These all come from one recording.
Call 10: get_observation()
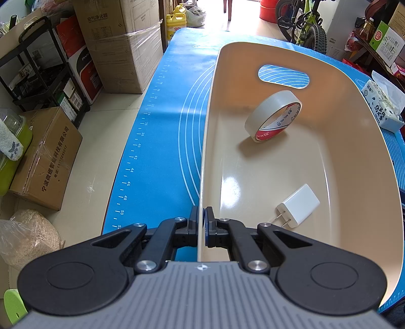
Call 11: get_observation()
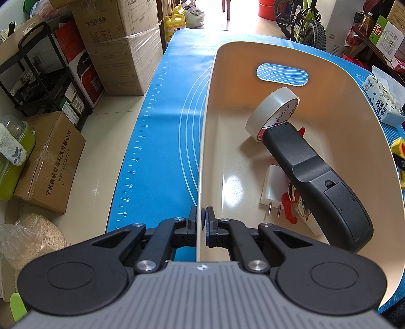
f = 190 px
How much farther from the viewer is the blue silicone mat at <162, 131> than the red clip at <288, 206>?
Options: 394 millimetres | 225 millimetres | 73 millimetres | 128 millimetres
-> 73 millimetres
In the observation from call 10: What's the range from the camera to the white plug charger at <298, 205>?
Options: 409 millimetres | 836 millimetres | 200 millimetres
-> 200 millimetres
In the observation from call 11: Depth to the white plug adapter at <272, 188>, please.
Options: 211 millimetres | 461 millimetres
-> 211 millimetres
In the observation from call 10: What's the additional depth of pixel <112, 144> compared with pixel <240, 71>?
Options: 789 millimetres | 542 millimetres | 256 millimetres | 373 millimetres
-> 542 millimetres
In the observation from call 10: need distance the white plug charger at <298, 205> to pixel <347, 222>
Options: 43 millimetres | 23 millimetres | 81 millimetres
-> 81 millimetres
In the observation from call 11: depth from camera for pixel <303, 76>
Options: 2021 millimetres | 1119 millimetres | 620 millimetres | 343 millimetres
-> 343 millimetres
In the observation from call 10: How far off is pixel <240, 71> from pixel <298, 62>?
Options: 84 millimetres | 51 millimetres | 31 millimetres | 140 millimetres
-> 84 millimetres
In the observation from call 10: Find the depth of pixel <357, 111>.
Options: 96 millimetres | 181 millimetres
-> 181 millimetres
